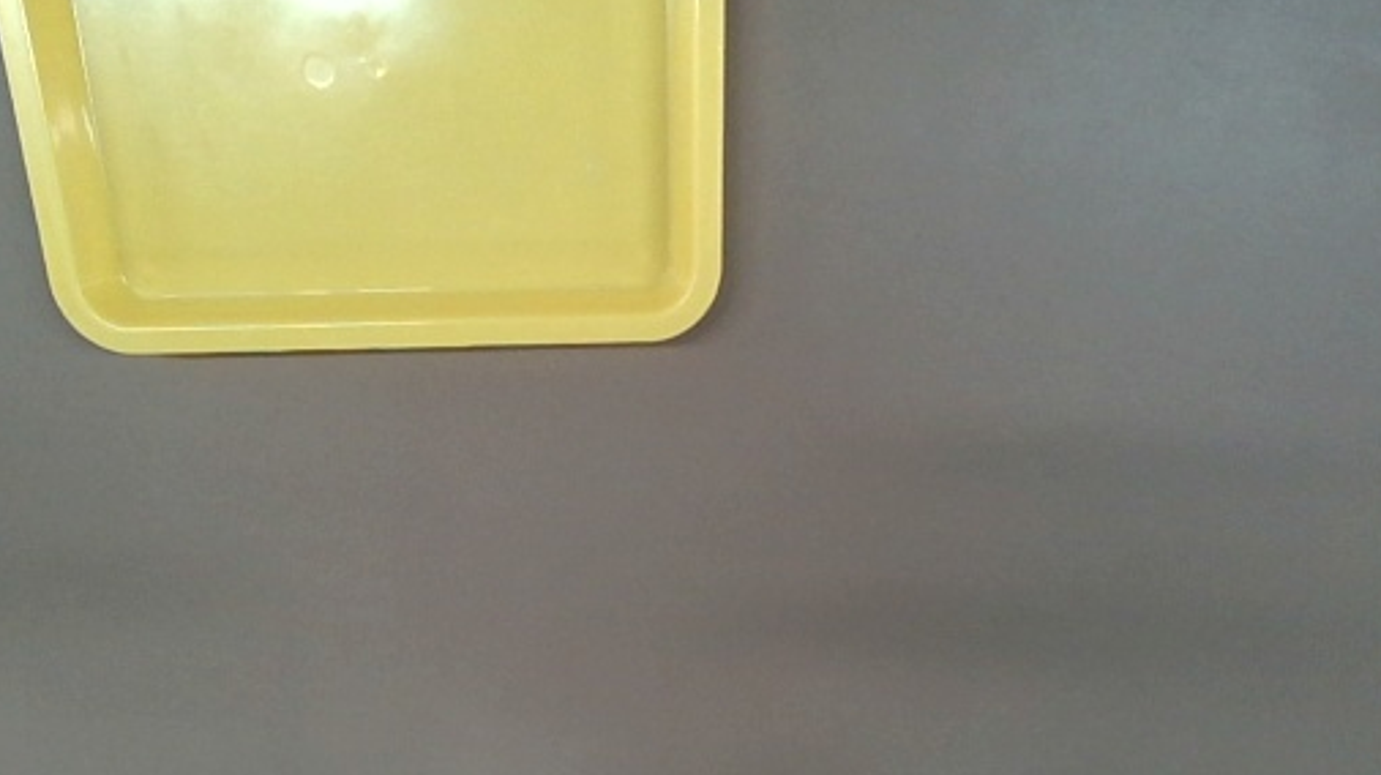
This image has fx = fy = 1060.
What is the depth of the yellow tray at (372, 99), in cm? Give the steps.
Real size: about 33.3 cm
Edge pixels: (17, 117), (724, 117)
Apparent size = 724 - 17 = 707 px
Depth = focal length * real size / apparent size = 1060 * 33.3 / 707 = 49.9 cm
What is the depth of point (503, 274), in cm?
54.8
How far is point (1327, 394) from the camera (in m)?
0.575
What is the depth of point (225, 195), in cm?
53.2
